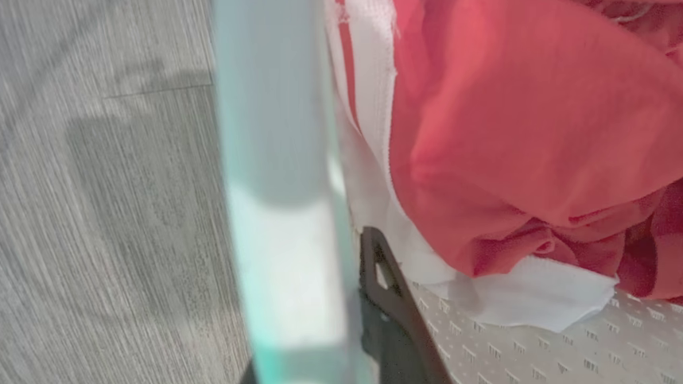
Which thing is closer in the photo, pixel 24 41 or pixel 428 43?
pixel 428 43

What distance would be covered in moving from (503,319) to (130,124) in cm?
20.5

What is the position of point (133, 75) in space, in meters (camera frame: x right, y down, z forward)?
(-0.102, -0.058, 0.194)

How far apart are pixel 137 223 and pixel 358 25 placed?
0.171 meters

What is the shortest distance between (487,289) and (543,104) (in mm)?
85

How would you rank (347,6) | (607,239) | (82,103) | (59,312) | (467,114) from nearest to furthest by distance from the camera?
(347,6) < (467,114) < (607,239) < (82,103) < (59,312)

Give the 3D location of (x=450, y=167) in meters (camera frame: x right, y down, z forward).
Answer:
(0.039, -0.009, 0.138)

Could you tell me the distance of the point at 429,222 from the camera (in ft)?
0.477

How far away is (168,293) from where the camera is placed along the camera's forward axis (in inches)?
9.17

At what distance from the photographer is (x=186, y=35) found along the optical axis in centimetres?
19.1

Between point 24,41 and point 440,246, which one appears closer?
point 440,246

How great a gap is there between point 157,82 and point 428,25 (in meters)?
0.141

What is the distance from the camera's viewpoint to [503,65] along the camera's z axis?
0.127 m

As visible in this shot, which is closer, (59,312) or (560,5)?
(560,5)

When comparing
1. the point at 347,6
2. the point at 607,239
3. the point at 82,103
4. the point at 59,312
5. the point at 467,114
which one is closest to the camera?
the point at 347,6

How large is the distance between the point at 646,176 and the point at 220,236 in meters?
0.206

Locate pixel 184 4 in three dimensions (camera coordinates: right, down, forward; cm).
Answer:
(-7.5, -9.0, 18.7)

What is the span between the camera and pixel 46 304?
22.5 centimetres

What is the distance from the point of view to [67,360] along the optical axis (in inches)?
9.36

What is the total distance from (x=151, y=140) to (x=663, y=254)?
25.5 cm

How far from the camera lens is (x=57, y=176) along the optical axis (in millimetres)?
204

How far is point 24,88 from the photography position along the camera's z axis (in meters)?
0.189

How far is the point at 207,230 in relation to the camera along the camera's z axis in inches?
8.86
